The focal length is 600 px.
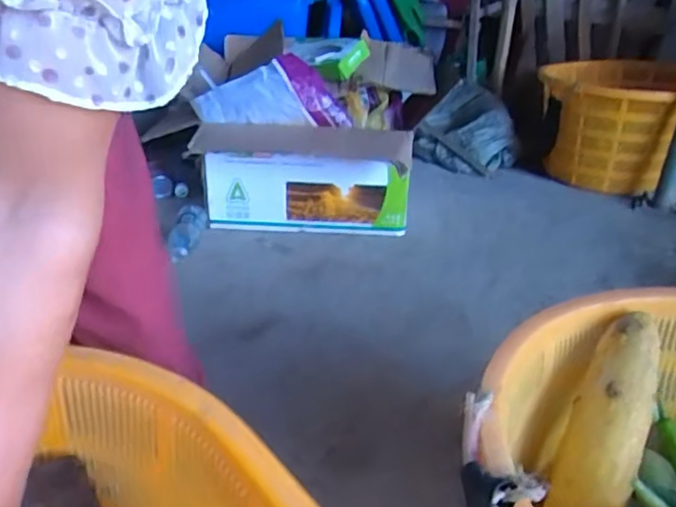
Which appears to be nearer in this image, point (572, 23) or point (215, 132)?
point (215, 132)

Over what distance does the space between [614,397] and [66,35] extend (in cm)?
47.4

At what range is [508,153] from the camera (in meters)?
1.745

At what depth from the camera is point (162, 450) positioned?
0.439m

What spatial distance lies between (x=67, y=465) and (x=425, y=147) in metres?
1.465

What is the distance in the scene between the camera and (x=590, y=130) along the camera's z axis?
1547 millimetres

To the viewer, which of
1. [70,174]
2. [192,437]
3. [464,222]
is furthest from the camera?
[464,222]

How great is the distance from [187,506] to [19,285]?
203 millimetres

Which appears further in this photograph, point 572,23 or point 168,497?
point 572,23

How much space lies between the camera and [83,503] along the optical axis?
0.453 metres

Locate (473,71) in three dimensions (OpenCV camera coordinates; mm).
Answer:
(417, -561, 1852)

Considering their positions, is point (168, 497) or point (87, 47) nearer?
point (87, 47)

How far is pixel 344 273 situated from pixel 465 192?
21.69 inches

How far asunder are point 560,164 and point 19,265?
5.069 ft

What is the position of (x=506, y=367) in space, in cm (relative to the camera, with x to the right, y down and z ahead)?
(13.5, 9.2, 48.1)

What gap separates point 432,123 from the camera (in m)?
1.775

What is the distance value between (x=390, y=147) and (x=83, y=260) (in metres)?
0.888

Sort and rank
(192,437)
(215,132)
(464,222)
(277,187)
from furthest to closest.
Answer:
(464,222) → (277,187) → (215,132) → (192,437)

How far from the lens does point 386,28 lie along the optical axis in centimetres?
152.5

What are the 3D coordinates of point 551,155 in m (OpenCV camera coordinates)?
(0.589, -0.269, 1.652)

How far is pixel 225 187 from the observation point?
129.0 centimetres

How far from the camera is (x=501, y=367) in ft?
1.563

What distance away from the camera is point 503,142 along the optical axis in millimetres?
1733
